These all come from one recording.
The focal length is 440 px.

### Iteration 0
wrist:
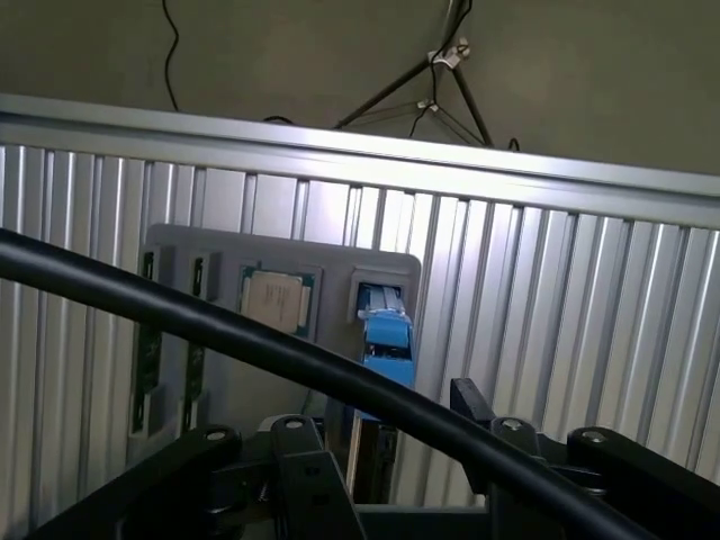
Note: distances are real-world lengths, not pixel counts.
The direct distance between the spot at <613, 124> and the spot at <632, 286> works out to 0.981 m.

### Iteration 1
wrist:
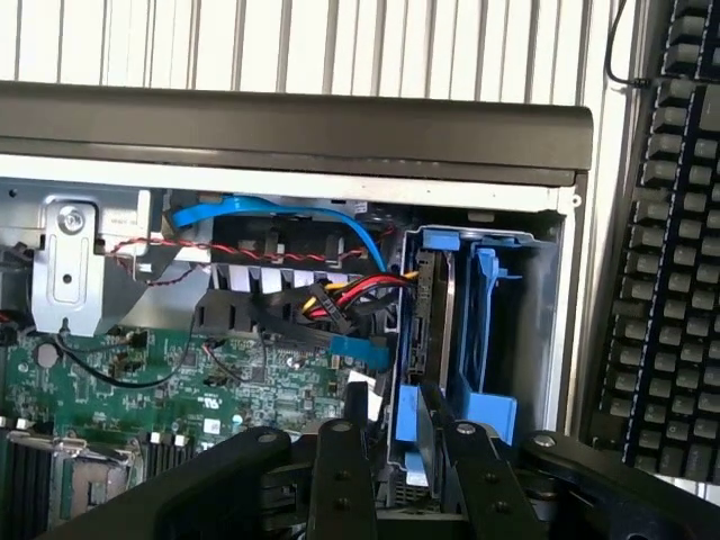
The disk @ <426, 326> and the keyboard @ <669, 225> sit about 0.226 m from each other.
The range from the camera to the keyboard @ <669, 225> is 0.316 m.

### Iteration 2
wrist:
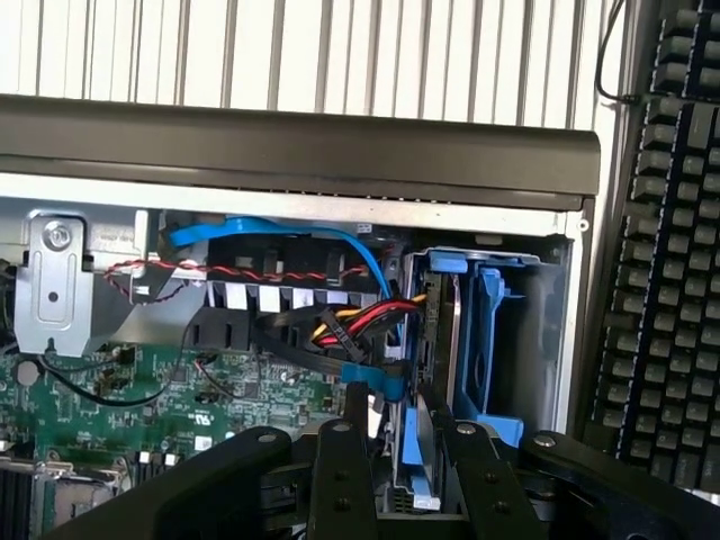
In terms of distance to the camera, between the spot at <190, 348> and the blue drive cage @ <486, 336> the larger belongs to the spot at <190, 348>.
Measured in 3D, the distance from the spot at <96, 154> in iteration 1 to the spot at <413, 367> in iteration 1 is 0.181 m.
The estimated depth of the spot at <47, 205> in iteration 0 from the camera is 0.341 m.
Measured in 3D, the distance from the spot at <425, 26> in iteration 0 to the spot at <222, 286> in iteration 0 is 1.048 m.
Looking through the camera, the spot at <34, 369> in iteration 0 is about 0.357 m away.
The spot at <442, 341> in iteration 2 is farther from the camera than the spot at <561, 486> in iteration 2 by 0.116 m.
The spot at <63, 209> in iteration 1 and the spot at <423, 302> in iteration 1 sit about 0.241 m from each other.
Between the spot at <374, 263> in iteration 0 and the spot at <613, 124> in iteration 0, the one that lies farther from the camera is the spot at <613, 124> in iteration 0.
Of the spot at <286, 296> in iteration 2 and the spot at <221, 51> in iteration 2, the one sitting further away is the spot at <221, 51> in iteration 2.
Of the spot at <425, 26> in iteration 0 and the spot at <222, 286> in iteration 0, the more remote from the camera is the spot at <425, 26> in iteration 0.
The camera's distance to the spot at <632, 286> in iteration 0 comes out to 0.324 m.
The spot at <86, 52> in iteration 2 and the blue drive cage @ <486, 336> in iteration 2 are 0.397 m apart.
